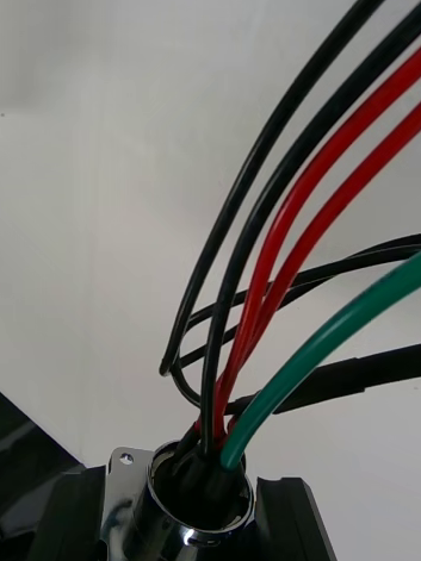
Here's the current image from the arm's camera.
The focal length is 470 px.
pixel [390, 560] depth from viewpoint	22.5 cm
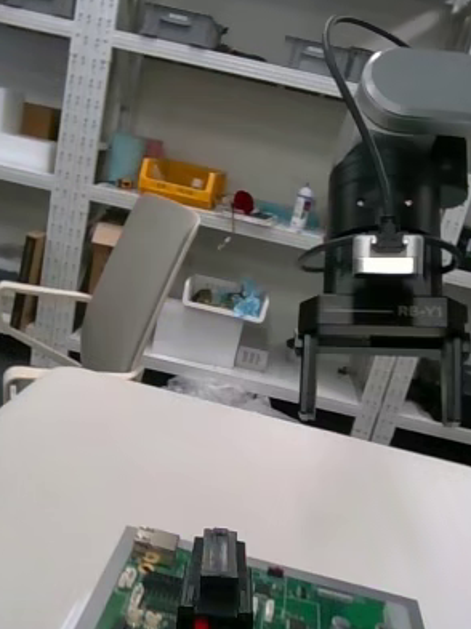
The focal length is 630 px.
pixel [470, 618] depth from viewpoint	63.0 cm
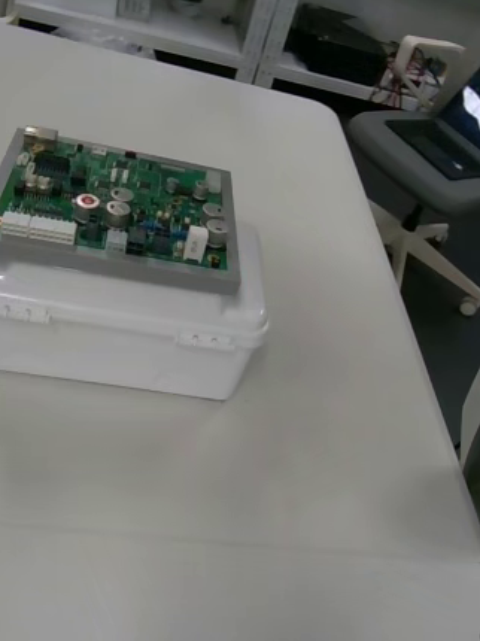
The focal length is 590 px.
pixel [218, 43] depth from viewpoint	285.8 cm
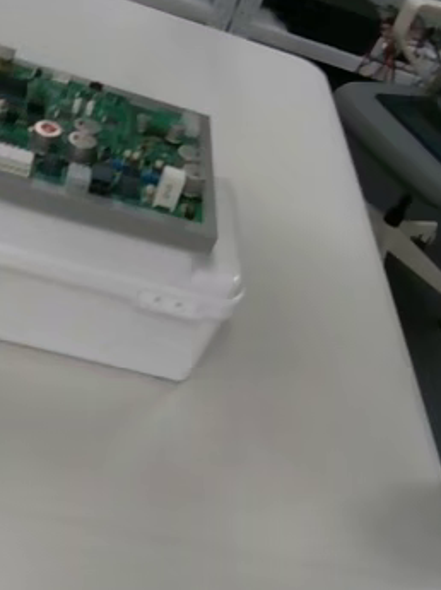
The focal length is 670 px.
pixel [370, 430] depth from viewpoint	60.0 cm
